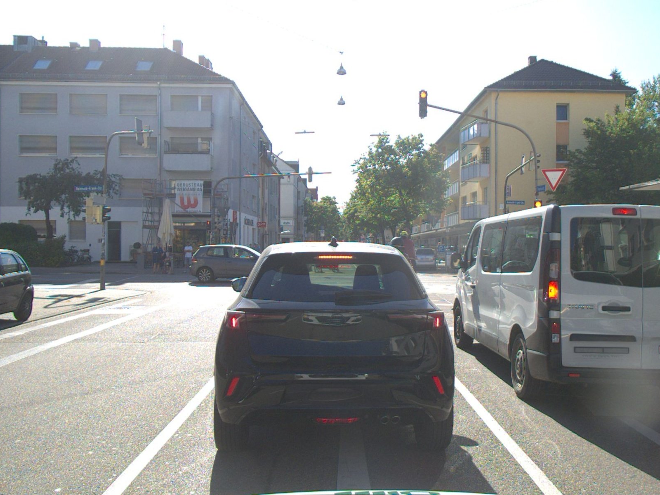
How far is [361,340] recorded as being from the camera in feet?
14.8

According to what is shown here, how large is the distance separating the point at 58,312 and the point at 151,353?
7329 mm

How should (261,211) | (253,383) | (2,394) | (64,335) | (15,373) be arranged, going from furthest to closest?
(261,211) → (64,335) → (15,373) → (2,394) → (253,383)

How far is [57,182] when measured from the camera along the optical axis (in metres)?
39.9

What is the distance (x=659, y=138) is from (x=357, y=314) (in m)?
37.5

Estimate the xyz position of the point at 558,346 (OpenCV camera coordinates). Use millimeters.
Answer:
(2144, 884, 6184)

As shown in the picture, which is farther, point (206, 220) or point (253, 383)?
point (206, 220)

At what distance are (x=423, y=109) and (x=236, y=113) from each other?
30141 mm

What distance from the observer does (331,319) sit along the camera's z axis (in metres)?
4.51

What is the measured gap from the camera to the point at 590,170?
135 feet

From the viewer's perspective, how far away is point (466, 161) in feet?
185

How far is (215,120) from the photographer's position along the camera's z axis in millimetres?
46994

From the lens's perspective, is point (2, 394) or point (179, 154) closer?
point (2, 394)

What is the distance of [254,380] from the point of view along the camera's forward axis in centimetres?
457

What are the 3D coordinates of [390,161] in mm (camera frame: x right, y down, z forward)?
(5044, -6848, 55206)

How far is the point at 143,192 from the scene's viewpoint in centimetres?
4732

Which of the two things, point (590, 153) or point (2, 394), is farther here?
point (590, 153)

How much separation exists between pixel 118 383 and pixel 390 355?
4.27 m

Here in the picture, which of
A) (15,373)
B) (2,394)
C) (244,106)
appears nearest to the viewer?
(2,394)

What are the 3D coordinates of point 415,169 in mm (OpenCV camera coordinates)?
(6910, -5977, 53434)

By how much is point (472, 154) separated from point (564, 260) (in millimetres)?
49144

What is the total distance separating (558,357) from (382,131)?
51584mm

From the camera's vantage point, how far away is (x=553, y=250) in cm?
624
